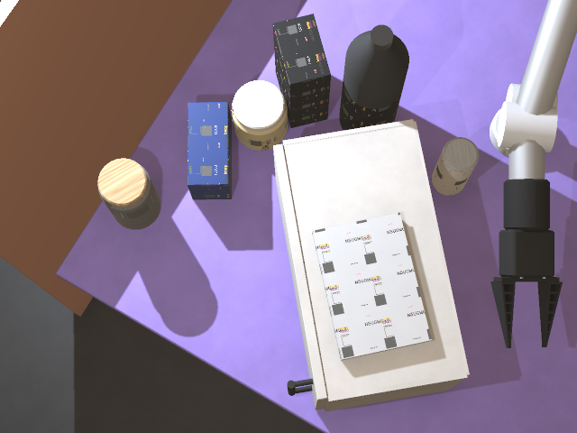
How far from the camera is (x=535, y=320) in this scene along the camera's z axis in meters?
1.565

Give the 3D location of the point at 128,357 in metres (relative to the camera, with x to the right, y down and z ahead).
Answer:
(-0.377, 0.332, 2.437)

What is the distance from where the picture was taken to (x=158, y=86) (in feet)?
6.944

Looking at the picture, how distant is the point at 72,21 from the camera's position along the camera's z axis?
158.6 cm

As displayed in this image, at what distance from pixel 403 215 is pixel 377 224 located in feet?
0.137

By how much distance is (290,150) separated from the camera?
1.434 m

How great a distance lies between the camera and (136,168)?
1.485 metres

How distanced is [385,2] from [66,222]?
771 millimetres

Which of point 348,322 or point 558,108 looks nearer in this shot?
point 348,322

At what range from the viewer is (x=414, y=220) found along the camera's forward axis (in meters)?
1.407

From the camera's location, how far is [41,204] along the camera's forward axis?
6.102ft

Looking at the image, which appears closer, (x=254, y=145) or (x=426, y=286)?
(x=426, y=286)

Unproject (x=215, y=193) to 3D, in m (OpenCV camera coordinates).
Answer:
(-0.113, -0.035, 1.585)

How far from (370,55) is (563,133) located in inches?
16.86

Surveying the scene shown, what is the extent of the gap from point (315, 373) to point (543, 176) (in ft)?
1.287

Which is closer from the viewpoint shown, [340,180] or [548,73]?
[548,73]

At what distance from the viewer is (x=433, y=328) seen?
1.369 meters

